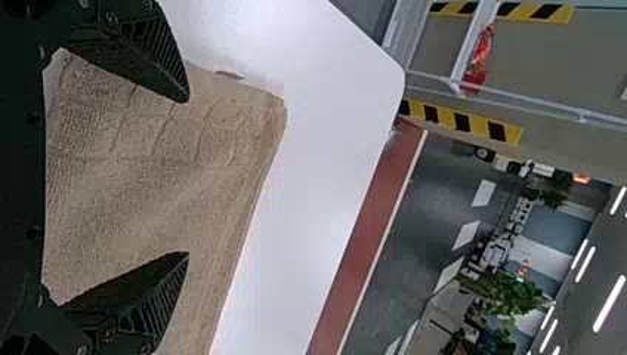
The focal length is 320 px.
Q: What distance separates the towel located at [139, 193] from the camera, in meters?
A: 0.21m
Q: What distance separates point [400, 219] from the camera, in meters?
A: 3.35m
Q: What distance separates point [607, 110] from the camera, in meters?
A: 1.45m
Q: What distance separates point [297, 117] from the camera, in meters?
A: 0.32m
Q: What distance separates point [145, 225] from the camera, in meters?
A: 0.22m
